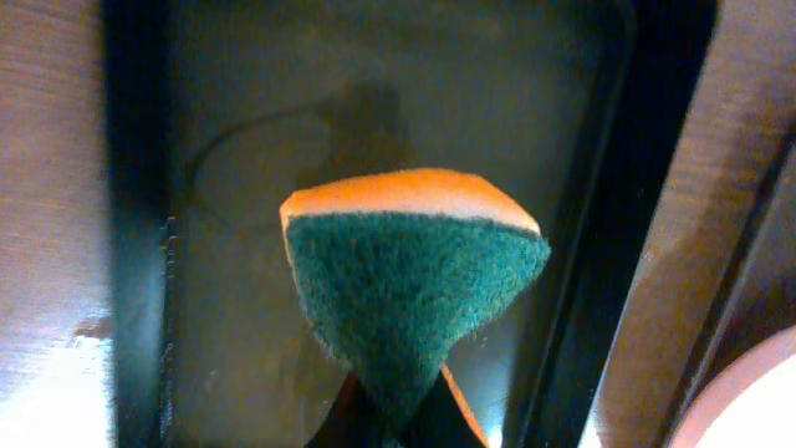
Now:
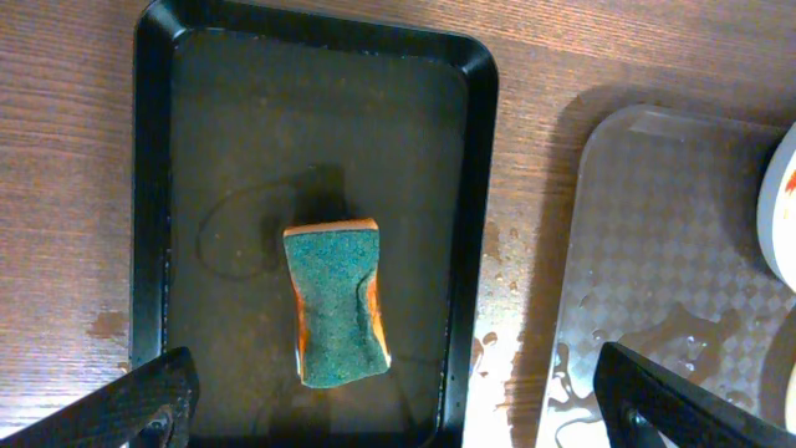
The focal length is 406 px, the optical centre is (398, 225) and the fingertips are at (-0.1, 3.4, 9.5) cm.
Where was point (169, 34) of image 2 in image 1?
out of view
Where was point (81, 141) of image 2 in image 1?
[51, 74]
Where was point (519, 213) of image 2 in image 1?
[667, 224]
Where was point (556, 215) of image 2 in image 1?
[720, 231]
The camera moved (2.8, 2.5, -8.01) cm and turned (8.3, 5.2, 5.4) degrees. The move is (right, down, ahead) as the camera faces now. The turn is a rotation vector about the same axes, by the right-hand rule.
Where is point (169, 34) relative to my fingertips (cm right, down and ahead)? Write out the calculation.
Match in image 1: out of view, so can't triangulate
Estimated depth ≈ 22.1 cm
Right of the camera ≈ -12.7 cm
Down from the camera ≈ -10.6 cm
Offset = (right, down, depth) - fingertips = (-12.7, -10.6, 22.1) - (-0.1, 3.4, 9.5) = (-12.6, -14.0, 12.6) cm
Between the fingers? no
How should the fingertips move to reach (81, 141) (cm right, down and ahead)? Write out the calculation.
Match in image 1: (51, 74)
Lens distortion: small
With the camera's turn undone = (51, 74) rotated by (-8.3, -5.2, -5.4) degrees = (-14, 164)
Parallax in x = -14 - 81 = -95 px
Pixels from centre = -14 - 398 = -412 px
Depth = (focal length · move right - pixels from centre · move ahead) / parallax = (406 · 2.8 - (-412) · (-8.01)) / (-95) = (1136.8 - 3300.12) / (-95) = -2163.32 / (-95) = 22.8 cm
Right of the camera ≈ -18.1 cm
Down from the camera ≈ -4.8 cm
Offset = (right, down, depth) - fingertips = (-18.1, -4.8, 22.8) - (-0.1, 3.4, 9.5) = (-18.0, -8.2, 13.3) cm
Between the fingers? no
